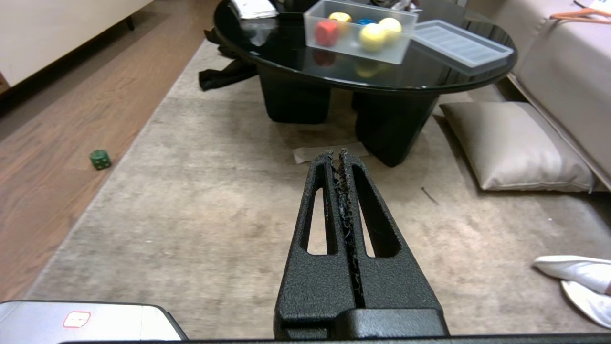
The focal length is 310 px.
In this image, the depth of the green die located at [100, 159] is roughly 991 mm.
In this image, the depth of pixel [467, 327] is roughly 701 mm.
In this image, the depth of pixel [193, 91] is roughly 1383 mm.
In this image, the depth of pixel [40, 286] is roughly 717 mm.
In this image, the depth of pixel [476, 250] is roughly 861 mm.
In this image, the depth of pixel [104, 285] is roughly 727 mm.
